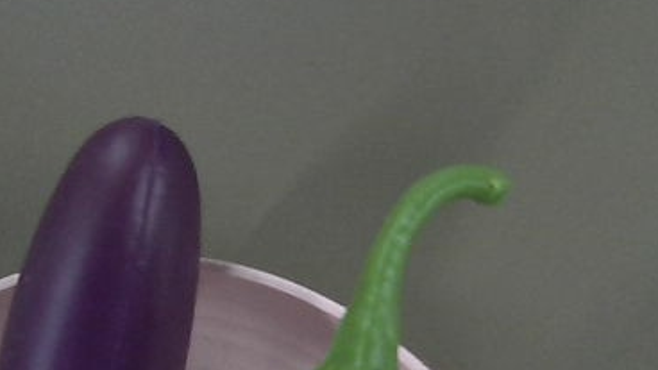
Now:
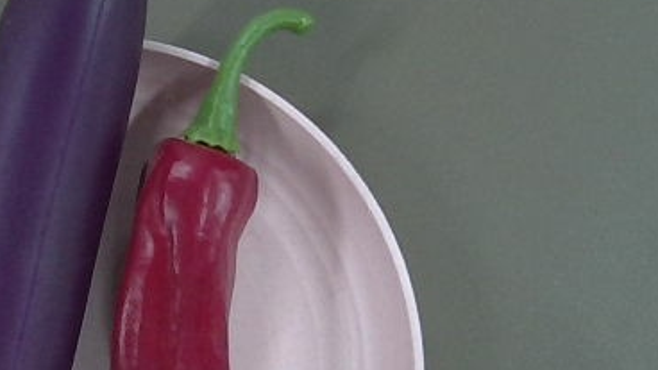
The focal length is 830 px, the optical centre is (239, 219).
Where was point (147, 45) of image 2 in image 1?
[207, 266]
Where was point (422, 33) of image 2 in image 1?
[563, 209]
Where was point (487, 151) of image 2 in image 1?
[656, 361]
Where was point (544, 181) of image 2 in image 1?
out of view
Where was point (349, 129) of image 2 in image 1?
[472, 335]
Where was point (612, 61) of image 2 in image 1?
out of view
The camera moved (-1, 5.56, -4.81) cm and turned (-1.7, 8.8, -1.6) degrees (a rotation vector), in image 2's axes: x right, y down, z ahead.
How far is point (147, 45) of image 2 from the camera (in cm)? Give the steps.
Match in image 1: (207, 266)
Lens distortion: small
Without the rotation = (207, 266) rotated by (1.7, -8.8, 1.6) degrees = (77, 239)
Shift in y = 239 - 45 = 194 px
Pixels from centre = 239 - 219 = 20 px
Depth = (focal length * move down - pixels from centre * move ahead) / shift = (830 * 5.56 - 20 * (-4.81)) / 194 = (4614.8 - (-96.2)) / 194 = 4711 / 194 = 24.3 cm
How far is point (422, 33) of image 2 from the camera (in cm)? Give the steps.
Match in image 1: (563, 209)
Lens distortion: small
Without the rotation = (563, 209) rotated by (1.7, -8.8, 1.6) degrees = (424, 192)
Shift in y = 192 - 33 = 159 px
Pixels from centre = 192 - 219 = -27 px
Depth = (focal length * move down - pixels from centre * move ahead) / shift = (830 * 5.56 - (-27) * (-4.81)) / 159 = (4614.8 - 129.87) / 159 = 4484.93 / 159 = 28.2 cm
